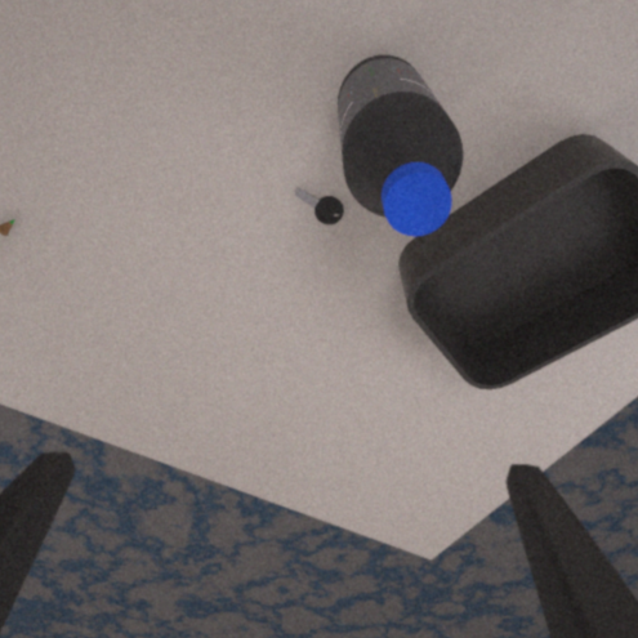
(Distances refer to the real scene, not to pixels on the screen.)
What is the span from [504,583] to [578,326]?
194.5cm

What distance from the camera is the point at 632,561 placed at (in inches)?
77.44

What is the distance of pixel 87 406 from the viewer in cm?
56.3

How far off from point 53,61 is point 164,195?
0.113 meters

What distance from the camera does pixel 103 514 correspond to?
5.954 feet

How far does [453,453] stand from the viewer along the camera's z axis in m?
0.602

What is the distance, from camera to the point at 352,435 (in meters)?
0.586

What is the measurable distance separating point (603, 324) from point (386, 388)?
20.7cm

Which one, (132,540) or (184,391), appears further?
(132,540)

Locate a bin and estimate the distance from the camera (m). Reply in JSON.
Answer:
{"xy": [543, 263], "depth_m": 0.463}

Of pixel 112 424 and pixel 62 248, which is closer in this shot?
pixel 62 248

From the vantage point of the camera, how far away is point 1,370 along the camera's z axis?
1.760 feet

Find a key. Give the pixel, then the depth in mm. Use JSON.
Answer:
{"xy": [322, 206], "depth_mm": 435}

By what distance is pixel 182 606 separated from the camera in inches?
84.62

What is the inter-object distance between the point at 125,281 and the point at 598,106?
397 mm

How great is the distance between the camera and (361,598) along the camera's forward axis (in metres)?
2.116

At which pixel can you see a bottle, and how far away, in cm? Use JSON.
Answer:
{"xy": [397, 145], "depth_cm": 25.8}

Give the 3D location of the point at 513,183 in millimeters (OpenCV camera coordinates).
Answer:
(146, -101, 409)

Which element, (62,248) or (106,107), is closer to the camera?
(106,107)

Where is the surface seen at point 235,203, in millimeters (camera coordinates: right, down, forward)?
(-66, -92, 437)
